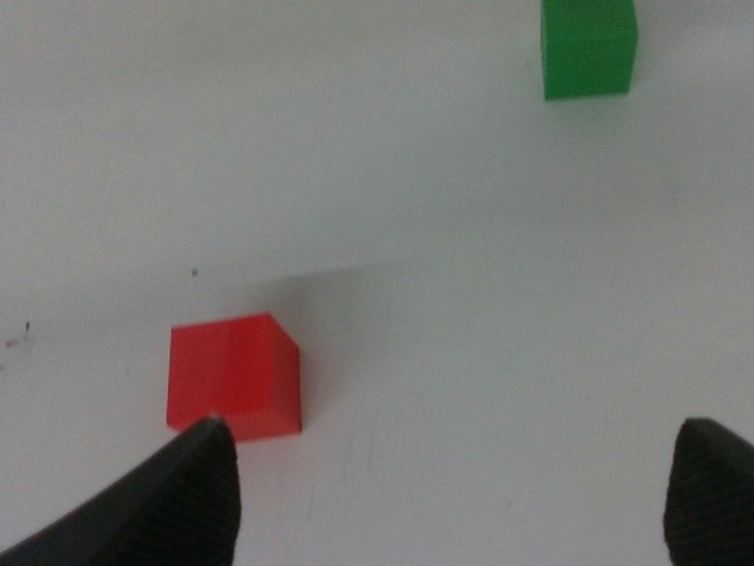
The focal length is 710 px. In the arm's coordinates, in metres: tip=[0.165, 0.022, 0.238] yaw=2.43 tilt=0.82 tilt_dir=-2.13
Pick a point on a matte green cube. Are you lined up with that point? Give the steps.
Matte green cube: at (589, 25)
Spot straight below the gripper: below the picture
Error right in the picture: about 0.061 m
Error up in the picture: about 0.274 m
Picture right, in the arm's axes = (cos(yaw), sin(yaw)) = (cos(2.43), sin(2.43)) = (-0.757, 0.653)
Picture up, in the arm's axes = (-sin(yaw), cos(yaw)) = (-0.653, -0.757)
Move = error right * picture right + error up * picture up = 0.061 * (-0.757, 0.653) + 0.274 * (-0.653, -0.757) = (-0.225, -0.168) m
Target = tip + move = (0.165, 0.022) + (-0.225, -0.168) = (-0.060, -0.146) m
Distance to move = sqrt((-0.225)^2 + (-0.168)^2) = 0.281 m
Lined up (within 0.02 m)? 0.281 >= 0.02, so no
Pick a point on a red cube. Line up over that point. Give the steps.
Red cube: at (233, 356)
Spot straight below the gripper: below the picture
Error right in the picture: about -0.123 m
Error up in the picture: about 0.092 m
Picture right, in the arm's axes = (cos(yaw), sin(yaw)) = (cos(2.43), sin(2.43)) = (-0.757, 0.653)
Picture up, in the arm's axes = (-sin(yaw), cos(yaw)) = (-0.653, -0.757)
Move = error right * picture right + error up * picture up = -0.123 * (-0.757, 0.653) + 0.092 * (-0.653, -0.757) = (0.033, -0.150) m
Target = tip + move = (0.165, 0.022) + (0.033, -0.150) = (0.198, -0.128) m
Distance to move = sqrt(0.033^2 + (-0.150)^2) = 0.154 m
Lined up already (within 0.02 m)? 0.154 >= 0.02, so no
